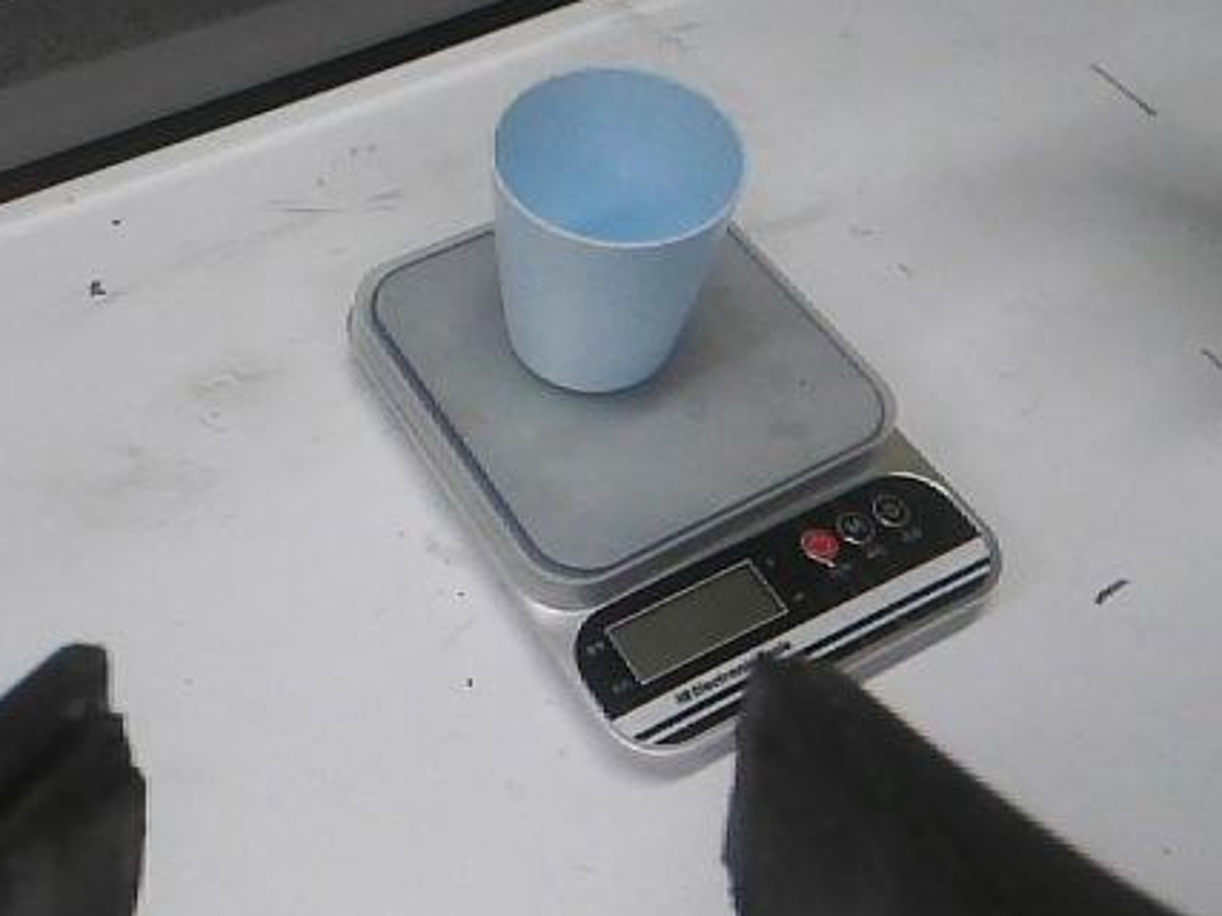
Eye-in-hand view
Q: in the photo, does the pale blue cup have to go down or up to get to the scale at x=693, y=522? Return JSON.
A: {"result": "down"}
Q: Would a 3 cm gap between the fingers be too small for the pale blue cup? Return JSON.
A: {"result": true}
